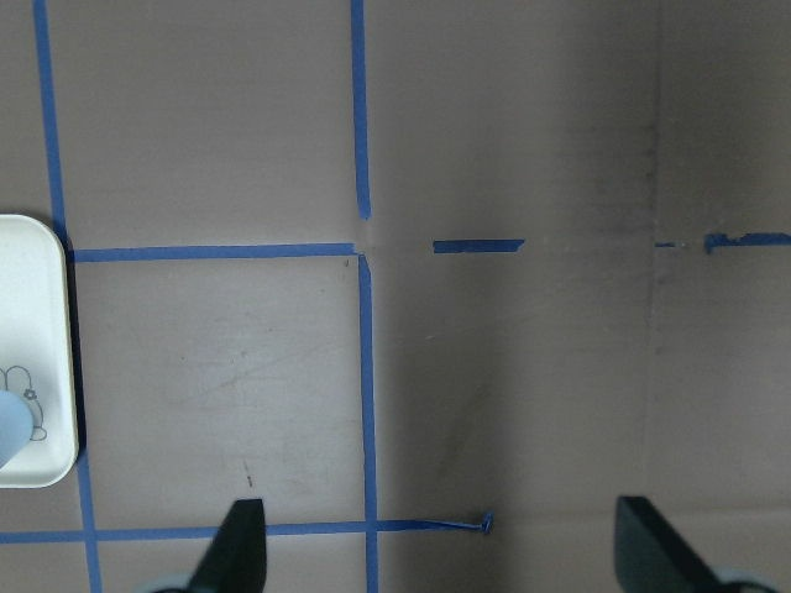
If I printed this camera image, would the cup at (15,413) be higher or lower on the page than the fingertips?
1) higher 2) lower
1)

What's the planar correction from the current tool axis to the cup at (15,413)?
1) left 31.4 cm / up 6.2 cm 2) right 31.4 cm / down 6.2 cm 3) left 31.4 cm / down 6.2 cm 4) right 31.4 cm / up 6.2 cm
3)

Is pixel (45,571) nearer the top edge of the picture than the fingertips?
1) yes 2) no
2)

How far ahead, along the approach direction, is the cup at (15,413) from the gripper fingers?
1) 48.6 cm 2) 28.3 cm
2)

